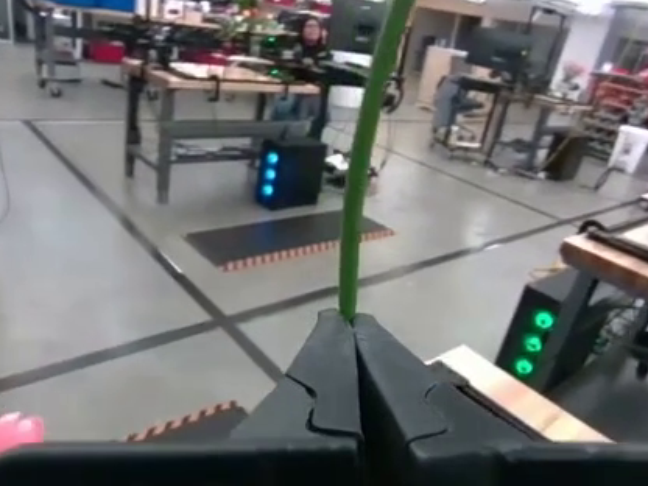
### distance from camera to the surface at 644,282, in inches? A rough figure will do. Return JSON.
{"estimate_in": 56}

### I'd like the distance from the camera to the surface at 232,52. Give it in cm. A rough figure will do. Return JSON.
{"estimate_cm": 362}

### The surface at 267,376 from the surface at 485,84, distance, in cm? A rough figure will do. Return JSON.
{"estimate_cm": 454}

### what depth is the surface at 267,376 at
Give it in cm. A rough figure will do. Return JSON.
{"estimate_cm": 201}

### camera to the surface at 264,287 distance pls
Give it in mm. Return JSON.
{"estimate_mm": 2618}

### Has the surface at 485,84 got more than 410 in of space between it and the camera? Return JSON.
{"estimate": false}

